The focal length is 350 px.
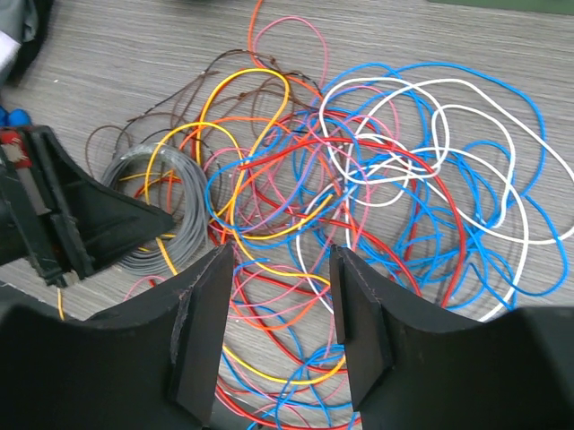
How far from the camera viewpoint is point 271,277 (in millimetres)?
287

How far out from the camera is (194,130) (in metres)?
0.323

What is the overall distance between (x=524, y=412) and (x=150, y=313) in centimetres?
6.7

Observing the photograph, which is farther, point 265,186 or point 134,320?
point 265,186

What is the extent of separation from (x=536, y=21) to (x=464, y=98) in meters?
0.079

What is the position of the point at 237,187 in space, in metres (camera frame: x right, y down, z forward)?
(-0.041, -0.021, 0.280)

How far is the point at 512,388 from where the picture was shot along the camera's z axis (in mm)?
37

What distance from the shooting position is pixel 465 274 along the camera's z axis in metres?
0.246

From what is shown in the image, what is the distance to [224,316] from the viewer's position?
0.130 meters

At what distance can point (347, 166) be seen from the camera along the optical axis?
0.279 m

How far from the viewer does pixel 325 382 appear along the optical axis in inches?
10.44

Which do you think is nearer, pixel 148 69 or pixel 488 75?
pixel 488 75

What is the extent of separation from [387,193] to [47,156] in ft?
0.753

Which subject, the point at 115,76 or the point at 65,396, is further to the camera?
the point at 115,76

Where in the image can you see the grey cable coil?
(188, 206)

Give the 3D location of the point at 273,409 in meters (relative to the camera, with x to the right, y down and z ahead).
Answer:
(-0.011, 0.152, 0.271)

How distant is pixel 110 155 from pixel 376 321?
33.9cm

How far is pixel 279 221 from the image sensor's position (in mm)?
293
